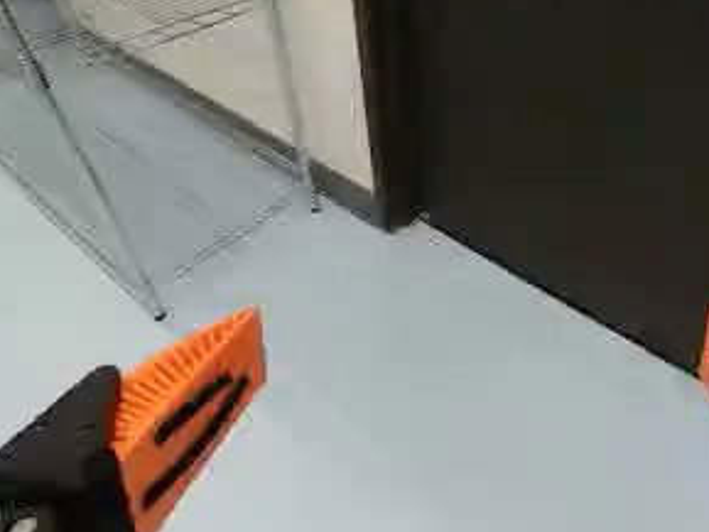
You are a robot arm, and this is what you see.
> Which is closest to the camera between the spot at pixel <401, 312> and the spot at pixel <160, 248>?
the spot at pixel <401, 312>
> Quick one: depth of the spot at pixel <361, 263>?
4.4 ft
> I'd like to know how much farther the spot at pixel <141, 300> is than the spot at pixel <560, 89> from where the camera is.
1.5 ft
